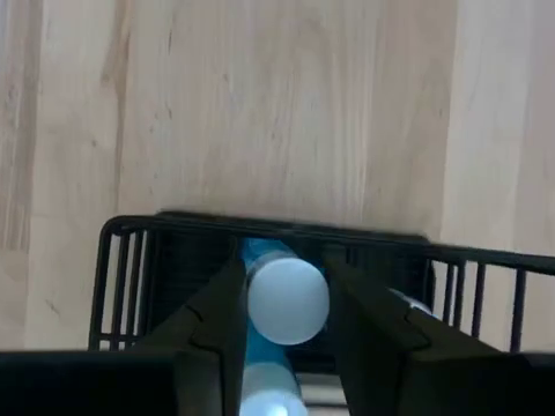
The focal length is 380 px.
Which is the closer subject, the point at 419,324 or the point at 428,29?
the point at 419,324

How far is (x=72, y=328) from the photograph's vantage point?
0.650ft

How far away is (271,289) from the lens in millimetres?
93

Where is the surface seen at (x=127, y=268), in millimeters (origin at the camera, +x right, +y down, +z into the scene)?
(-83, 34, 200)

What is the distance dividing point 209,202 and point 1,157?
0.381 ft

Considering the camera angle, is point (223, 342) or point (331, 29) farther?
point (331, 29)

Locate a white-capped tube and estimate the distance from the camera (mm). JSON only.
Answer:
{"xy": [286, 298], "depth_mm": 93}

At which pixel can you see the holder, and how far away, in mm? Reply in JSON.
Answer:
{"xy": [125, 249], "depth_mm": 195}

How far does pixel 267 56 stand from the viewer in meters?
0.209

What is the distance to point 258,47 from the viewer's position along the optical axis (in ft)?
0.684

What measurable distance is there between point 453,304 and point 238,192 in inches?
5.62

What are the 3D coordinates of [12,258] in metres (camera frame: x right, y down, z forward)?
(-0.146, 0.028, 0.193)

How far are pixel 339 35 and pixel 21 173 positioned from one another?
19.3 cm

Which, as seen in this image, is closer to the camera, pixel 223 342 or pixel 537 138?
pixel 223 342

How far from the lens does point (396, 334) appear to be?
0.064 meters

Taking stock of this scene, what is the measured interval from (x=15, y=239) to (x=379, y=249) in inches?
7.74

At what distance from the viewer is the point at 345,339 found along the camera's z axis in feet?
0.276

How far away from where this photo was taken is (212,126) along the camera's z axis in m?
0.206

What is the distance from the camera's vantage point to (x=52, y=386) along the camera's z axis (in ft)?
0.108
